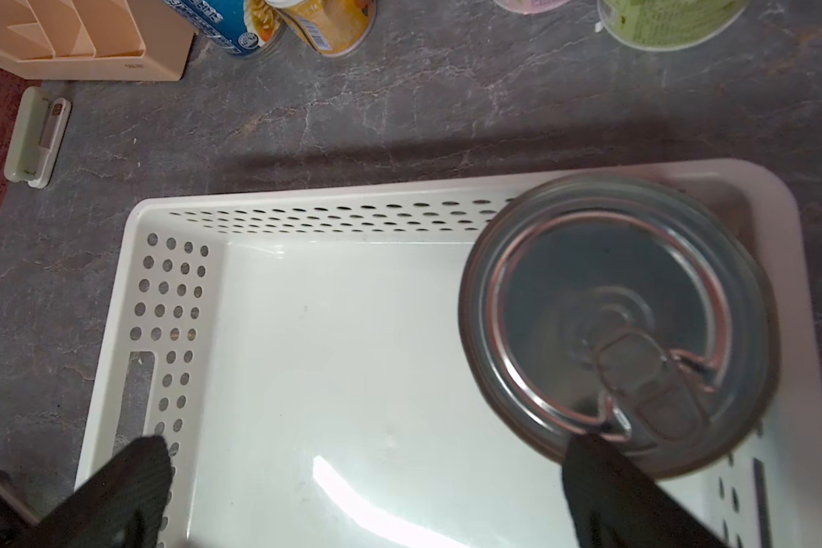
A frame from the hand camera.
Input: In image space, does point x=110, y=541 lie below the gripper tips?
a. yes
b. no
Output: a
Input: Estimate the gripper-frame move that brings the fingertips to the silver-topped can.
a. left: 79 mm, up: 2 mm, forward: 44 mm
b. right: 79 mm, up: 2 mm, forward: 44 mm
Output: b
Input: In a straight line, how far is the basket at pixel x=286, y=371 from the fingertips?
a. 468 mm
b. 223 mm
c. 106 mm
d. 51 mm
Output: b
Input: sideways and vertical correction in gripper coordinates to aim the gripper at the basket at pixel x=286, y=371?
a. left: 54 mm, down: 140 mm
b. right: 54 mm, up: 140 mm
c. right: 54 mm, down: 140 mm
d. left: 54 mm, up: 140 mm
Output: a
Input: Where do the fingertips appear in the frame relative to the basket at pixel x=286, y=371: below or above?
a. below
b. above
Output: a
